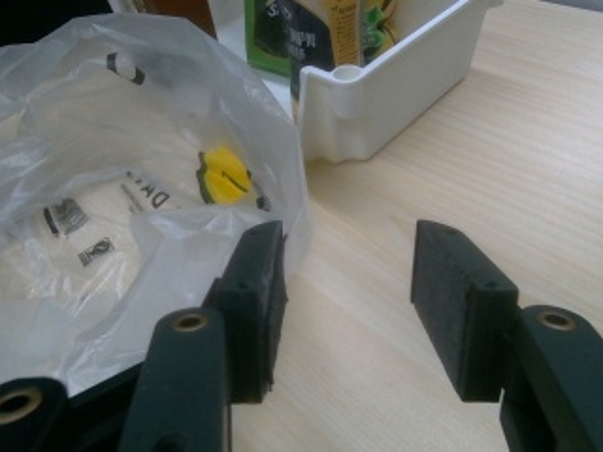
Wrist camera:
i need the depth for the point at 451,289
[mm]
Roughly 80 millimeters from the viewpoint.
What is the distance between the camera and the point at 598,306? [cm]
20.9 centimeters or so.
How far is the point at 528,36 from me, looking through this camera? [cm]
37.1 centimeters, roughly.
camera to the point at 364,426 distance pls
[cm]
Roughly 18.9 centimeters from the viewpoint.
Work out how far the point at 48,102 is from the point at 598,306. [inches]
Estimated: 14.1 inches.
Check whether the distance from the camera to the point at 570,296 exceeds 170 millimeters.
yes
